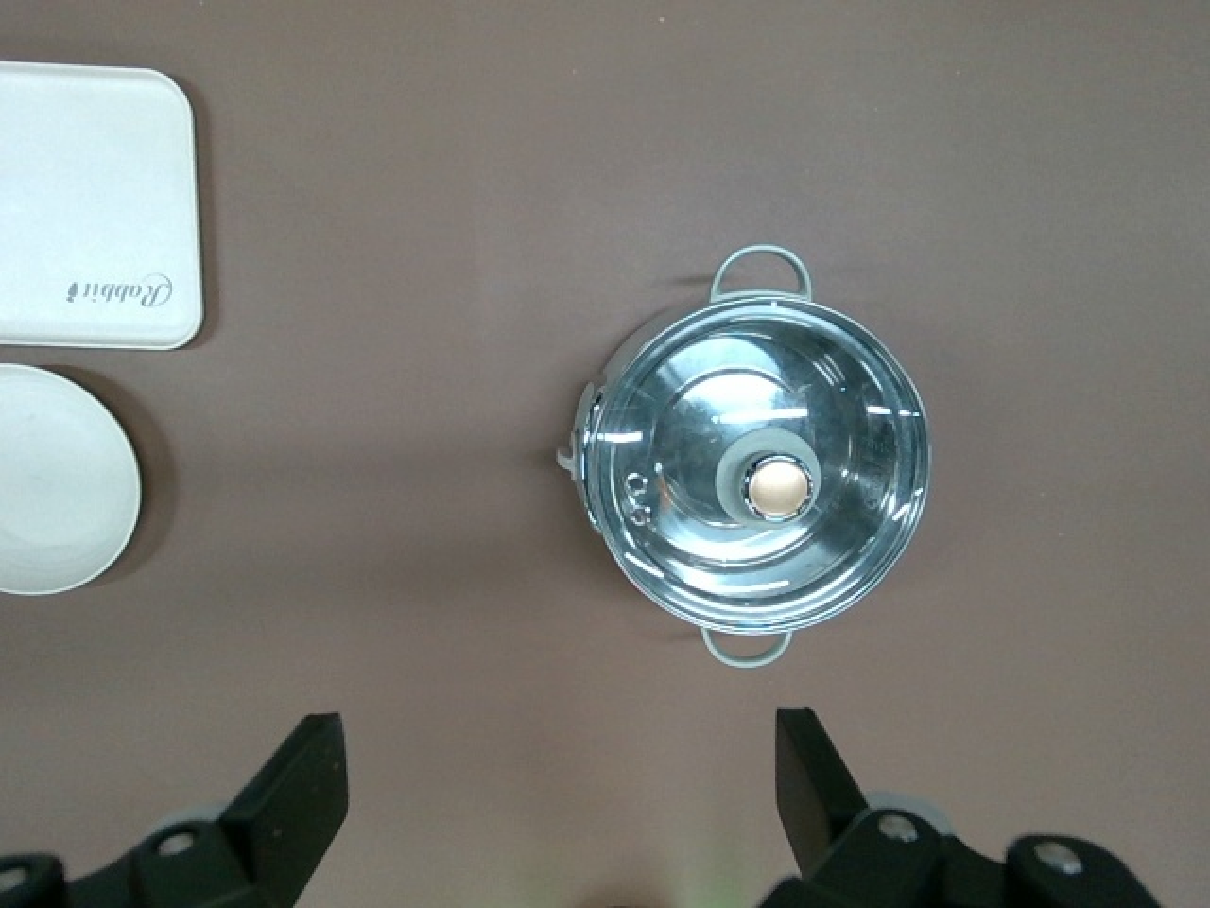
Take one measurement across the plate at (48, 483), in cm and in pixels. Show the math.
True size ≈ 18.0 cm
Edge pixels: (71, 381), (71, 589)
Size in the image = 589 - 381 = 208 px
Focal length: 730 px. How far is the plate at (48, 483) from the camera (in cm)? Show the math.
Distance from the camera = focal length · true size / size in the image = 730 · 18.0 / 208 = 63.2 cm
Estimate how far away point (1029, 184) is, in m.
0.61
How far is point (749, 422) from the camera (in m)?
0.59
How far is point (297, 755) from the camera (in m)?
0.13
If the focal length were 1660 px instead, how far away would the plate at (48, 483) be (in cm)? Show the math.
Distance from the camera = focal length · true size / size in the image = 1660 · 18.0 / 208 = 143.7 cm
